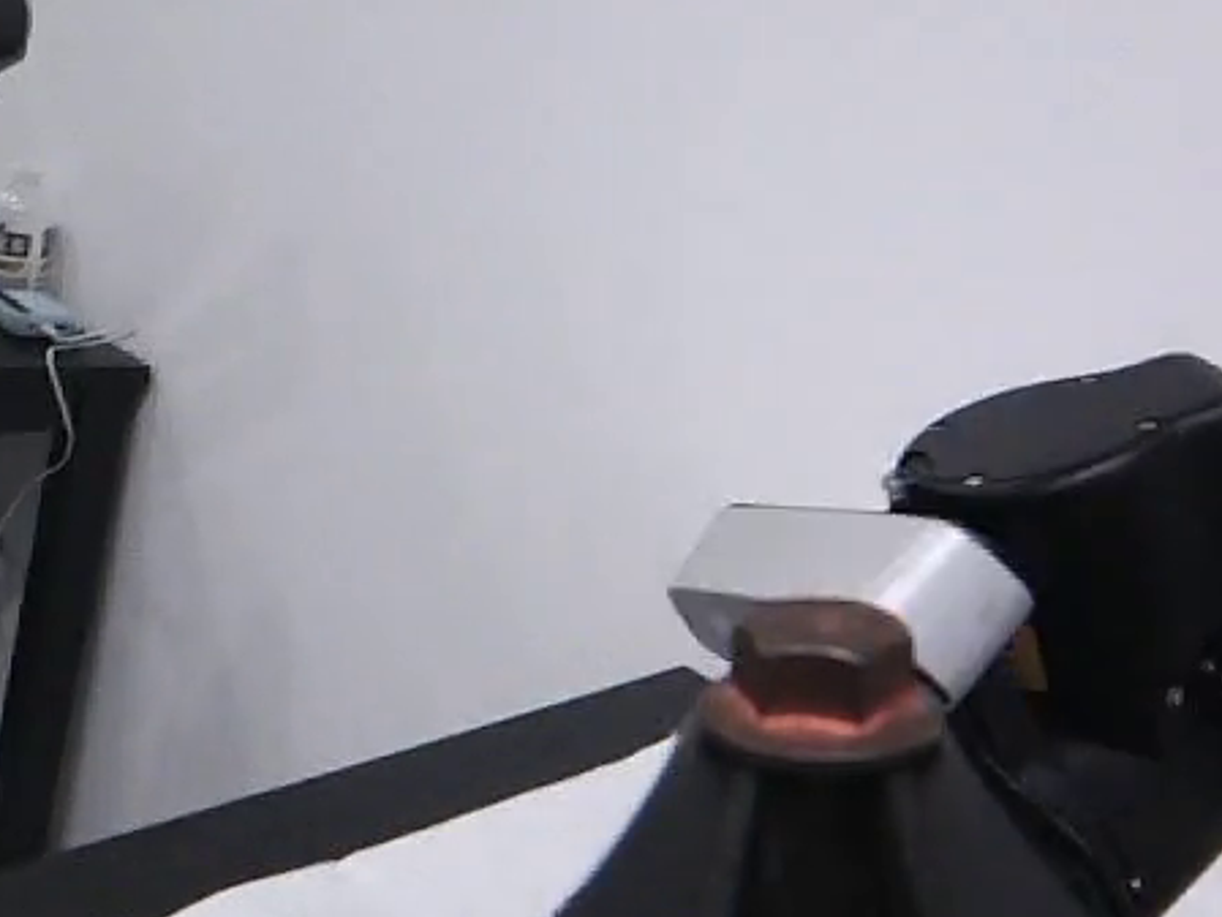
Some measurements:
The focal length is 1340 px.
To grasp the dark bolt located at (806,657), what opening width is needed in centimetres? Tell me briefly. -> Maybe 1.4 centimetres.
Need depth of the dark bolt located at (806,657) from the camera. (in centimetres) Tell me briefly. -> Close to 10.7 centimetres.
